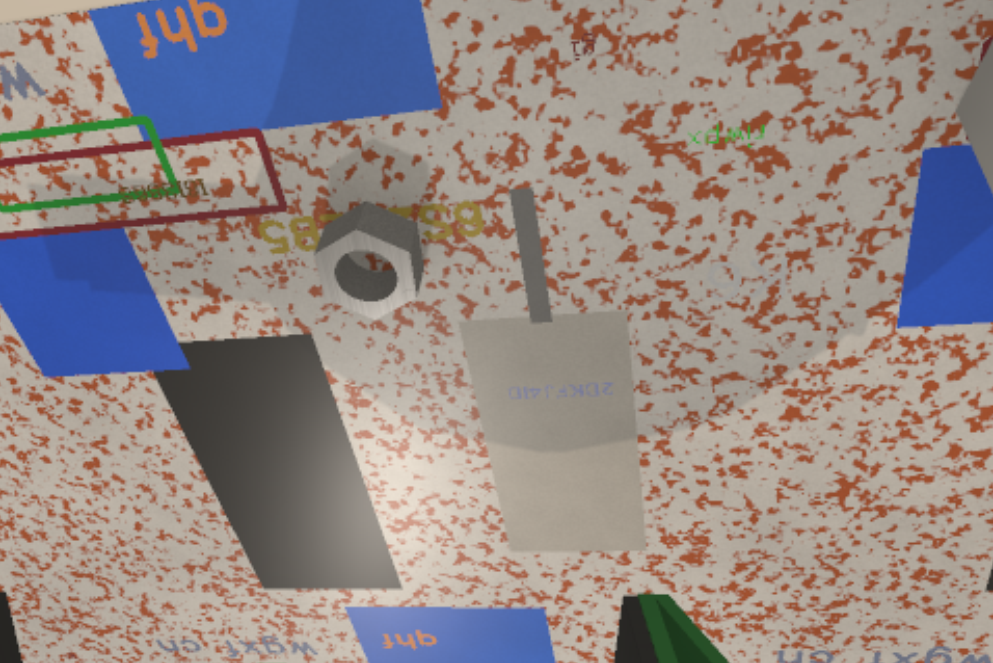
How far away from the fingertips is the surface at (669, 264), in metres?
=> about 0.120 meters
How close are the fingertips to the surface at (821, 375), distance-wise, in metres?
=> about 0.144 meters
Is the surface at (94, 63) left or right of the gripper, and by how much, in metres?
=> left by 0.049 meters
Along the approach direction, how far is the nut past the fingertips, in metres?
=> about 0.110 meters
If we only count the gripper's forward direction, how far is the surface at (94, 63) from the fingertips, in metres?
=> about 0.110 meters
